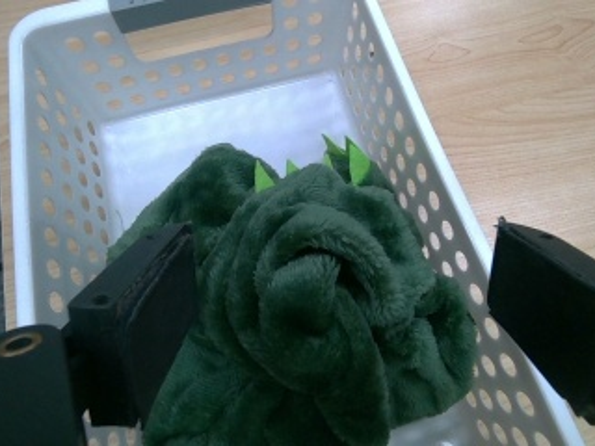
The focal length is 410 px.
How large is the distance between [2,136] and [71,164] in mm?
95

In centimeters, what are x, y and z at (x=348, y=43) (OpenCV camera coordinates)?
(2.9, -10.3, 23.0)

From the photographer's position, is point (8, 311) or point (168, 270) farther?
point (8, 311)

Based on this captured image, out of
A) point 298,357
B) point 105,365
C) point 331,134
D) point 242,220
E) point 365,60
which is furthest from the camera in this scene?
point 331,134

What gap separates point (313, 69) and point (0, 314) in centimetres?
87.2

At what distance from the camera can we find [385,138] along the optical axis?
0.682ft

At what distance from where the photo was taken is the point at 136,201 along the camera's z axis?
0.783 feet

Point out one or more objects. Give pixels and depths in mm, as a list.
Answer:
- green plush toy [307,307]: 116 mm
- white perforated basket [428,175]: 173 mm

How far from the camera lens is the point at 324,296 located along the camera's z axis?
0.383 ft

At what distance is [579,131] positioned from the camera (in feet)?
0.84

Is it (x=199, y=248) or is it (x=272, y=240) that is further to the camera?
(x=199, y=248)

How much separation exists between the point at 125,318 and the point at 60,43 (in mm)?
192

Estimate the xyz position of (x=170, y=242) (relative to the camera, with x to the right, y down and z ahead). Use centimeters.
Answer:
(-2.7, 0.4, 8.7)

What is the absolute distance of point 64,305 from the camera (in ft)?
0.54

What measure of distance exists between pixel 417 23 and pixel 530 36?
3.17 inches

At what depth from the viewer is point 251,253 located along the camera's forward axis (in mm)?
125

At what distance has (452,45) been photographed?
0.918ft

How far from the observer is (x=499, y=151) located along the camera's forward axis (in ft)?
0.83
